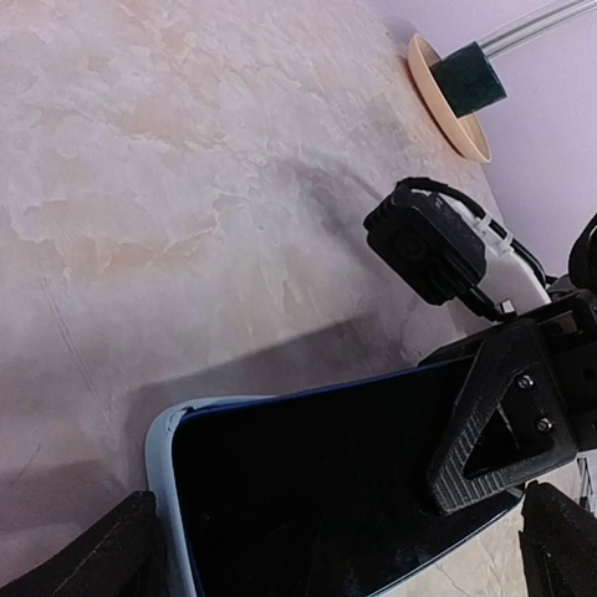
fingertips—the pale blue case at x=161, y=435 distance? Use mm. Number only.
=> 50
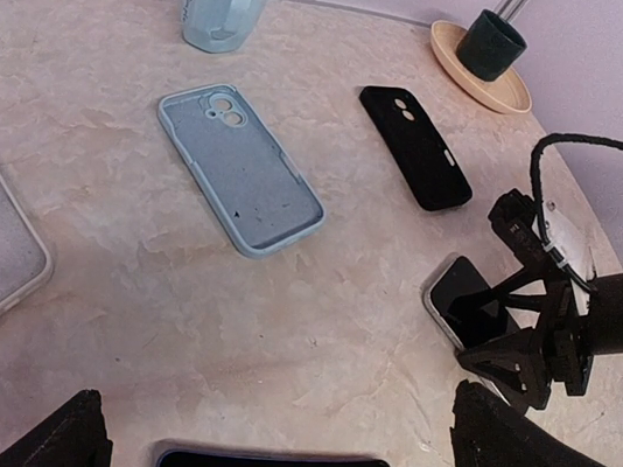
fingertips—the blue case at x=239, y=180 distance? Use mm. Number only.
=> 227
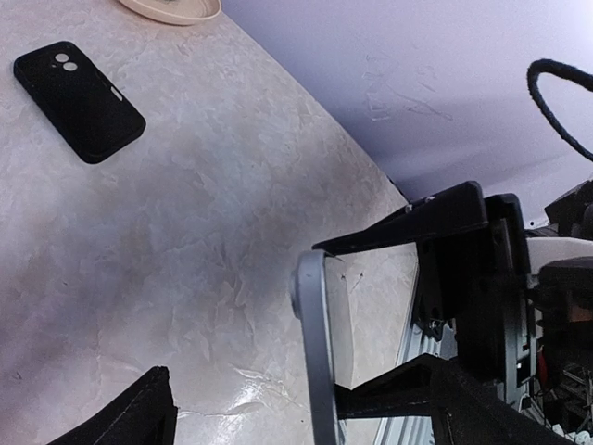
fingertips—the matte black case at x=79, y=100 distance? Use mm. Number only.
=> 303
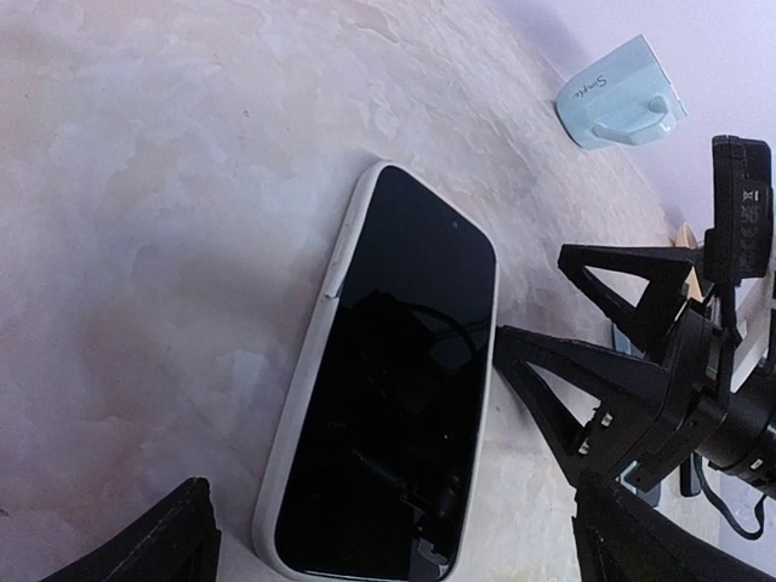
fingertips—the black-screened phone at x=394, y=388 distance? Use mm. Number only.
=> 48
